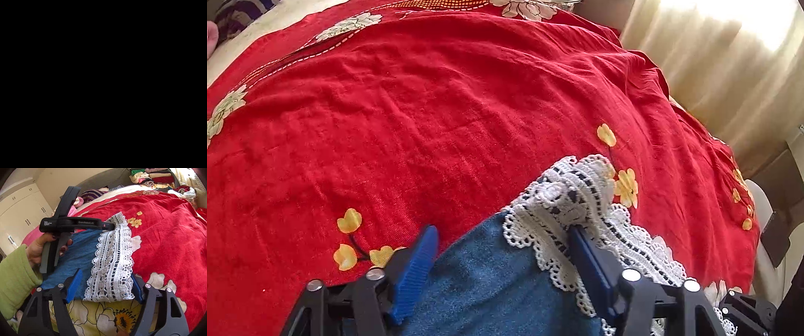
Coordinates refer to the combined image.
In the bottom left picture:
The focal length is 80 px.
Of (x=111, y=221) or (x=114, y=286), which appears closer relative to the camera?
(x=114, y=286)

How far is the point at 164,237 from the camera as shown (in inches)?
4.50

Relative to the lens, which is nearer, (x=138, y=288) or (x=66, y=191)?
(x=138, y=288)

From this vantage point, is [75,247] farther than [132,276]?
Yes

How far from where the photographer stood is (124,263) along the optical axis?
0.10 meters

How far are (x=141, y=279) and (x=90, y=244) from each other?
0.13 meters

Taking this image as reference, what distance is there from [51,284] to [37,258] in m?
0.07

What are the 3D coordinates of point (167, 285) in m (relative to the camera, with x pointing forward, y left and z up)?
(0.068, -0.080, -0.044)

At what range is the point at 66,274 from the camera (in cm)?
15.0

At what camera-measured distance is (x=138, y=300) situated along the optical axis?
0.198ft

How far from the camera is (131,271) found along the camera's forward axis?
0.293ft

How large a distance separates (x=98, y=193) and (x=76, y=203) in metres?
0.48

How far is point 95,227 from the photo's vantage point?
0.14 m

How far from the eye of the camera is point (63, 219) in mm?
119

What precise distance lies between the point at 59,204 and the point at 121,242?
0.462 ft

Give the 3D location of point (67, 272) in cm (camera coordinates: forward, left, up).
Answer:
(15.2, 7.6, -4.7)

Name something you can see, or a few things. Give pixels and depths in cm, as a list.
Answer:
- bed (161, 229): 12.5 cm
- pants (82, 250): 17.4 cm

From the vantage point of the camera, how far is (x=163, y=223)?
132 mm
